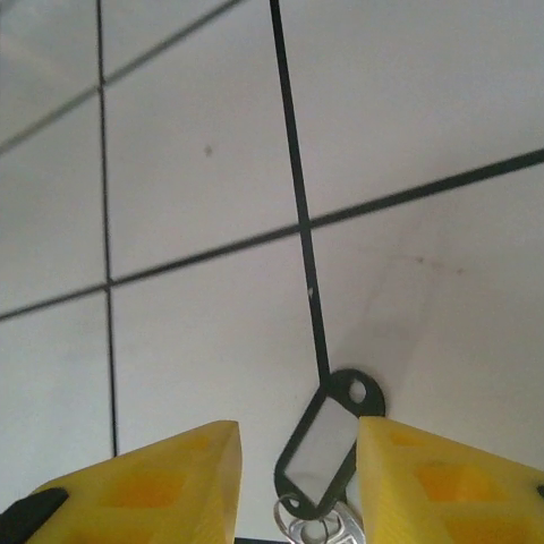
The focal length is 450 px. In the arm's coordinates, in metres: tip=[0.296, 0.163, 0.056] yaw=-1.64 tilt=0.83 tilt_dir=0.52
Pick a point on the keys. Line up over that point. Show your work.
Keys: at (320, 444)
Where the gripper would land: (373, 420)
Offset right in the picture ≈ -0.016 m
Offset up in the picture ≈ -0.008 m
Picture right, in the arm's axes = (cos(yaw), sin(yaw)) = (cos(-1.64), sin(-1.64)) = (-0.069, -0.998)
Picture up, in the arm's axes = (-sin(yaw), cos(yaw)) = (0.998, -0.069)
Move = offset right × picture right + offset up × picture up = -0.016 × (-0.069, -0.998) + (-0.008) × (0.998, -0.069) = (-0.007, 0.017) m
Goal = tip + move = (0.296, 0.163) + (-0.007, 0.017) = (0.289, 0.180) m
Distance to move = √((-0.007)² + 0.017²) = 0.018 m
Already lined up (within 0.02 m)? 0.018 < 0.02, so yes
